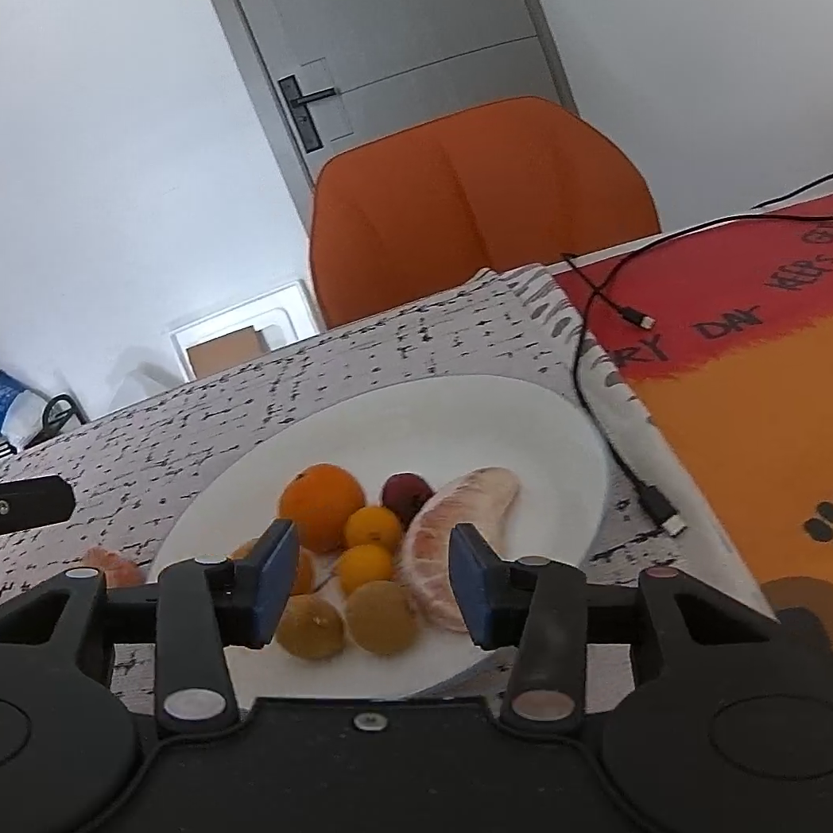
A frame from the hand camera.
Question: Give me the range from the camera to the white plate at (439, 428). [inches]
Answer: 12.0 inches

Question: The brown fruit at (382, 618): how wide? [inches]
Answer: 1.0 inches

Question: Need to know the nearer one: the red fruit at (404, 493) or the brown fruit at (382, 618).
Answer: The brown fruit

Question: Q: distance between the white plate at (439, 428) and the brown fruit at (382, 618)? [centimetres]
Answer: 12.3 centimetres

